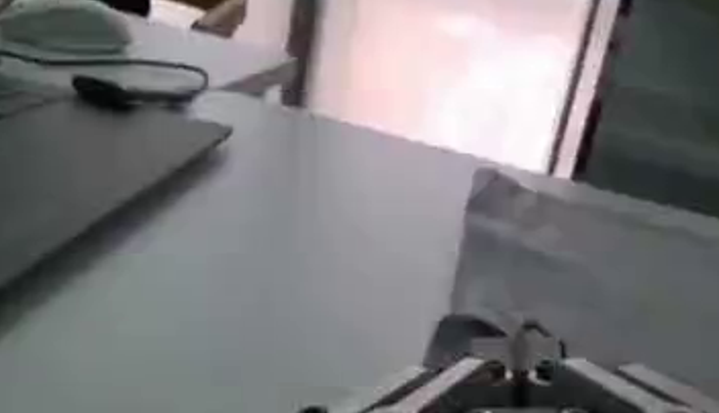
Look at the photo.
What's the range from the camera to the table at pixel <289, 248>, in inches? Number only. 13.6
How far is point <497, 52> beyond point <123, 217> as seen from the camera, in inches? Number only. 49.0
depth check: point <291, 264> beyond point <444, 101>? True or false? false
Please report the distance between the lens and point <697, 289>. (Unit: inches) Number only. 14.7
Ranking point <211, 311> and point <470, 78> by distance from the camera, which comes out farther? point <470, 78>
